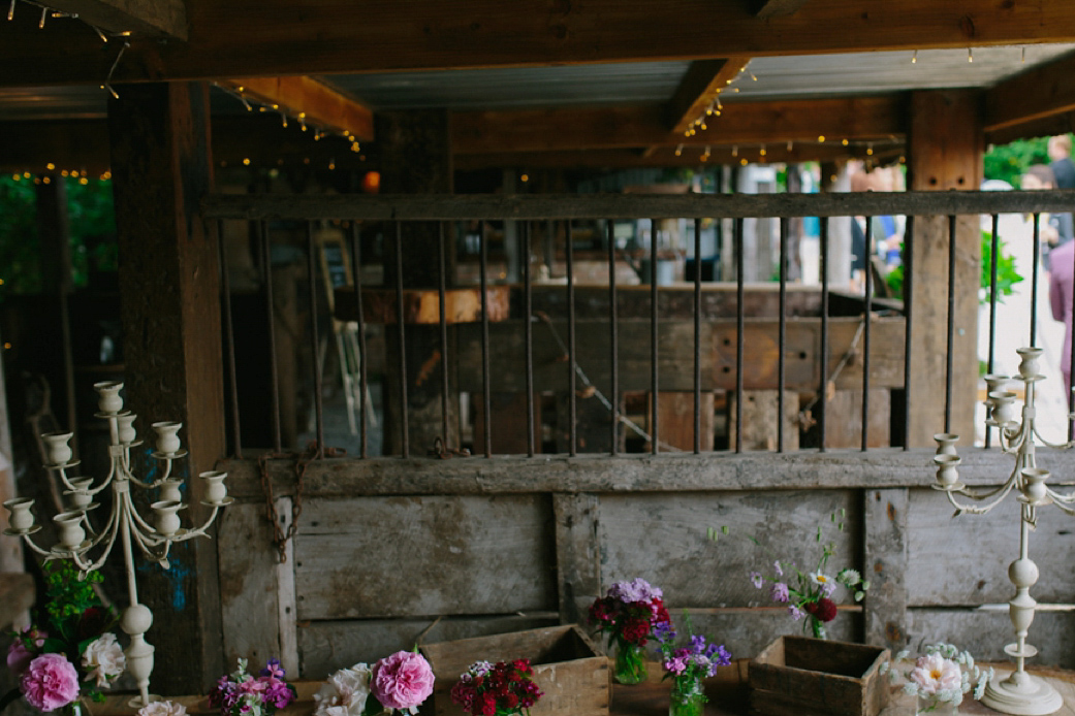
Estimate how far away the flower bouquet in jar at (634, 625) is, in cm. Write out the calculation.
Edge pixels: (633, 579), (633, 684)
Physical size ≈ 29.7 cm
Size in pixels = 684 - 579 = 105 px
Focal length ≈ 1010 px
Depth = focal length × physical size / size in pixels = 1010 × 29.7 / 105 = 285.7 cm
